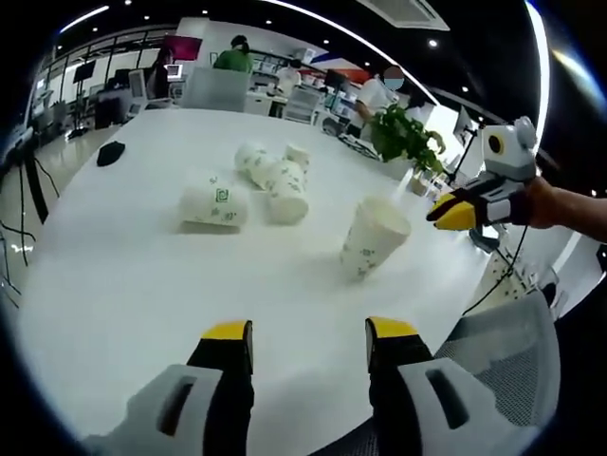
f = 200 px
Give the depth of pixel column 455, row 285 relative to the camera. 33.8 centimetres
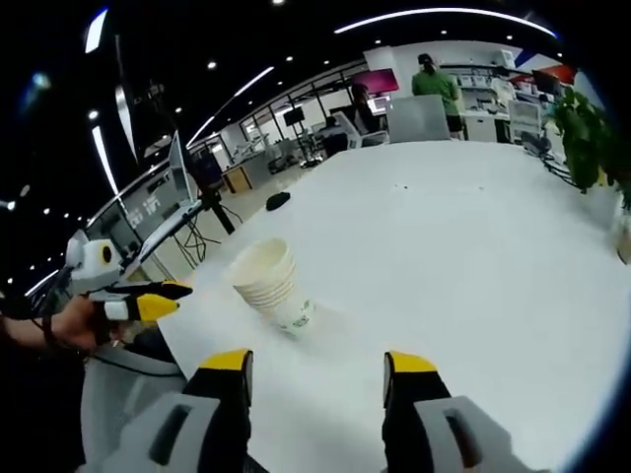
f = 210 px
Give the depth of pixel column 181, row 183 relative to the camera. 56.3 centimetres
